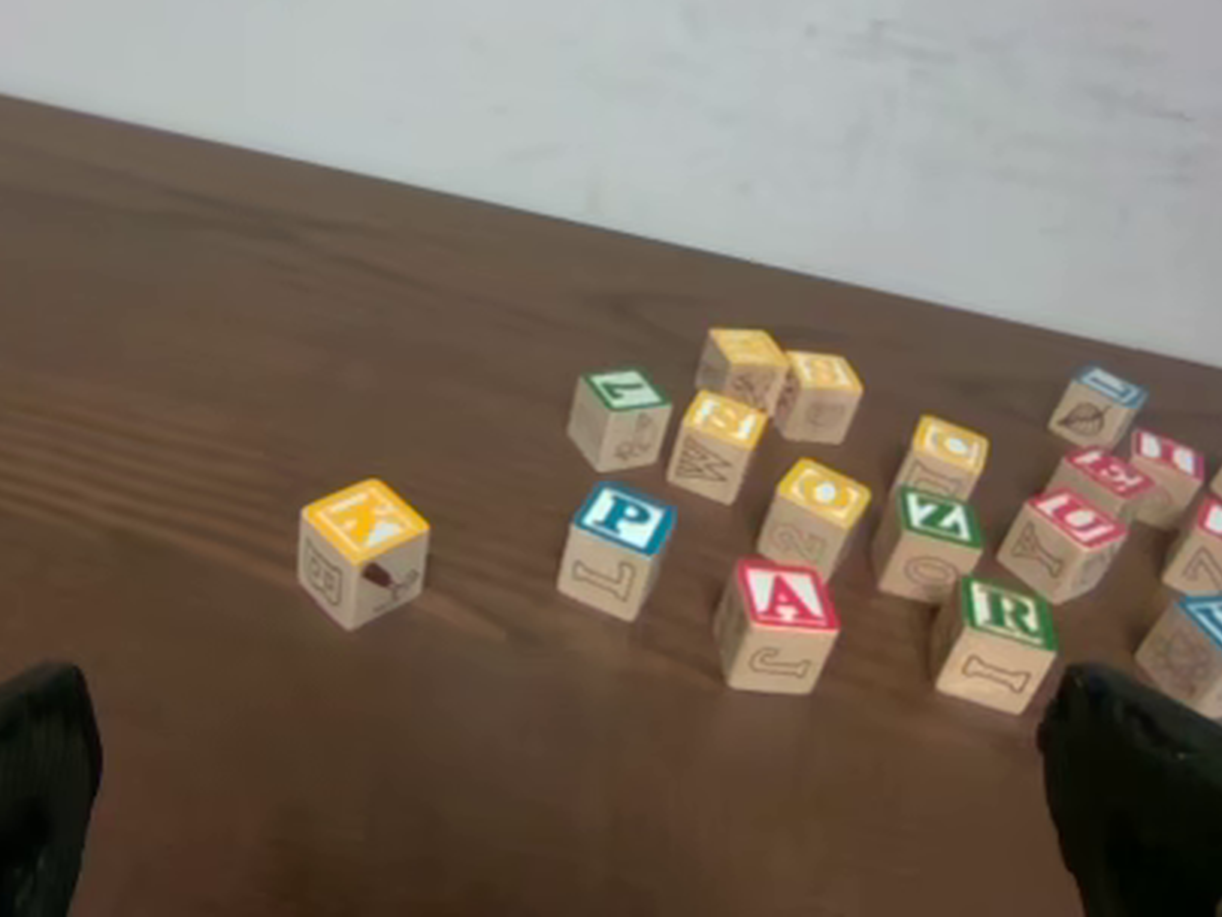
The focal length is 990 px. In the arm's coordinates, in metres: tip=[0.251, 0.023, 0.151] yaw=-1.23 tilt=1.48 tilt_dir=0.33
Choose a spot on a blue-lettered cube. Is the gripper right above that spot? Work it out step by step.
Blue-lettered cube: pixel (621, 528)
Spot straight below the gripper: below the picture
Gap right in the picture ≈ 0.045 m
Gap up in the picture ≈ 0.192 m
Picture right, in the arm's axes = (cos(yaw), sin(yaw)) = (cos(-1.23), sin(-1.23)) = (0.334, -0.942)
Picture up, in the arm's axes = (-sin(yaw), cos(yaw)) = (0.942, 0.334)
Move = gap right × picture right + gap up × picture up = 0.045 × (0.334, -0.942) + 0.192 × (0.942, 0.334) = (0.196, 0.022) m
Goal = tip + move = (0.251, 0.023) + (0.196, 0.022) = (0.447, 0.045) m
Length of the move = √(0.196² + 0.022²) = 0.197 m
Lined up (within 0.02 m)? 0.197 ≥ 0.02, so no
